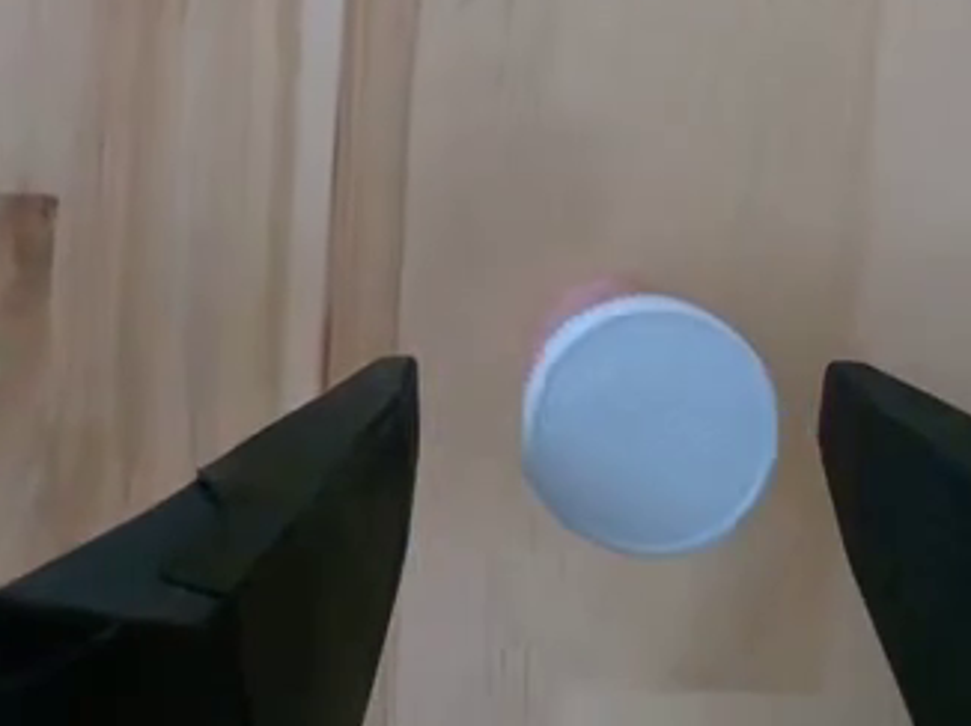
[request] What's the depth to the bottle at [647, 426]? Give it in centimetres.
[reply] 9.9 cm
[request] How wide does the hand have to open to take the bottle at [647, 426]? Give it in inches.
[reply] 1.0 in
